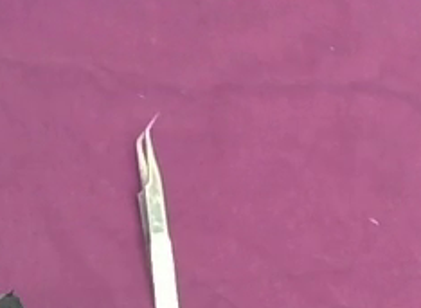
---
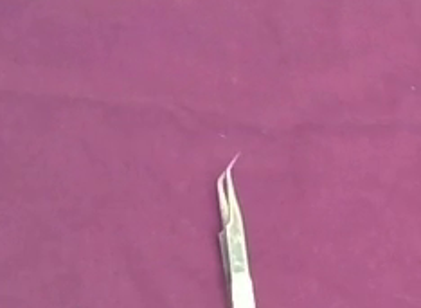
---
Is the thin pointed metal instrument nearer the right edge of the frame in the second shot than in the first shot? Yes.
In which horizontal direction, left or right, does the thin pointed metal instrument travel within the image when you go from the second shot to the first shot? Left.
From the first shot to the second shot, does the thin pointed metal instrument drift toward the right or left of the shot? Right.
